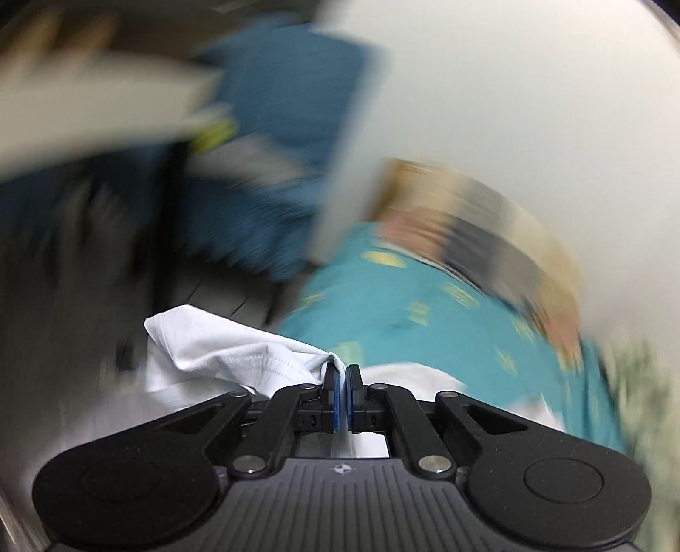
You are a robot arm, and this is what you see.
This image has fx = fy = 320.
[INFO] the surface at [188, 117] z-depth: 0.37 m
[INFO] the surface at [203, 290] range from camera: 0.92 m
[INFO] the surface at [313, 194]–the surface at [337, 288] distance: 0.42 m
[INFO] Euclidean distance the surface at [162, 279] to the surface at [203, 290]: 0.38 m
